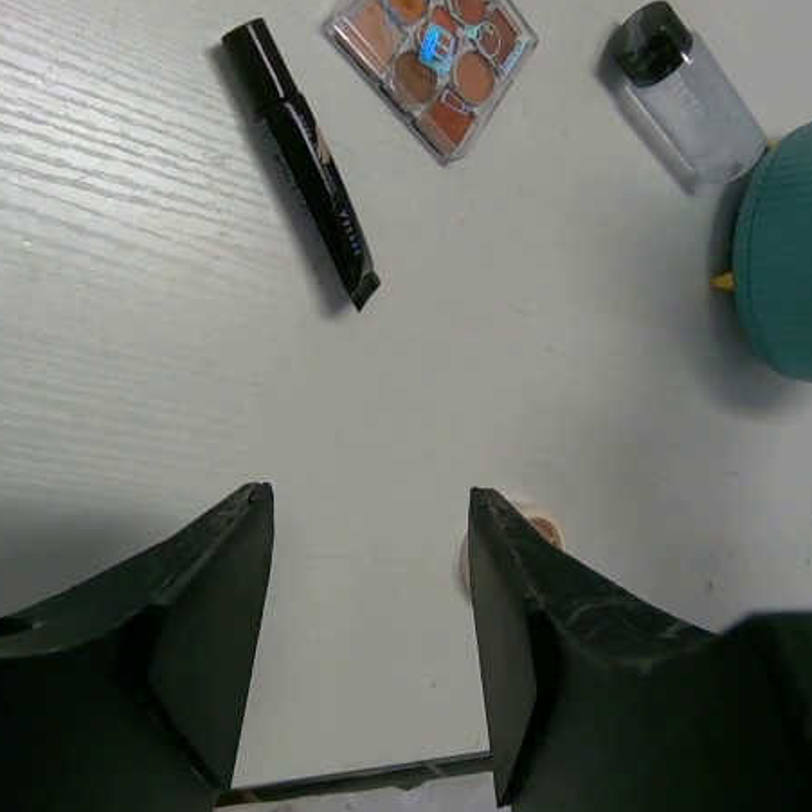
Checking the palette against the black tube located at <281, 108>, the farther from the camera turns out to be the palette.
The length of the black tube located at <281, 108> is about 10cm.
